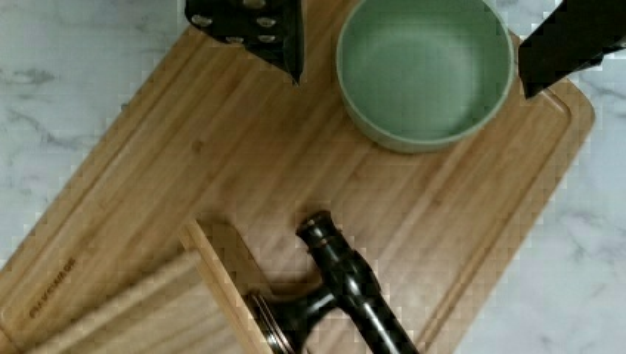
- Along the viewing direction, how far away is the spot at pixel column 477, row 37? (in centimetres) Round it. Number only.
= 32
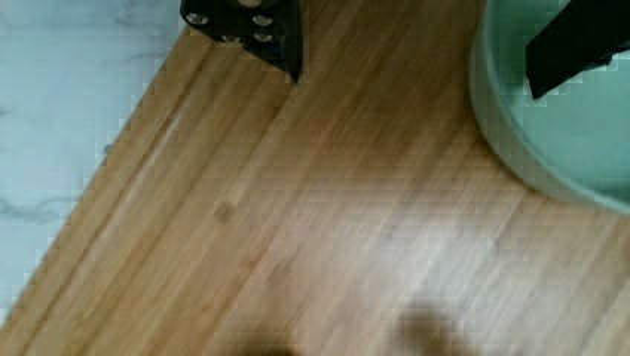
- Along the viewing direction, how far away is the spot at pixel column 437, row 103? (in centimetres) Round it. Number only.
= 21
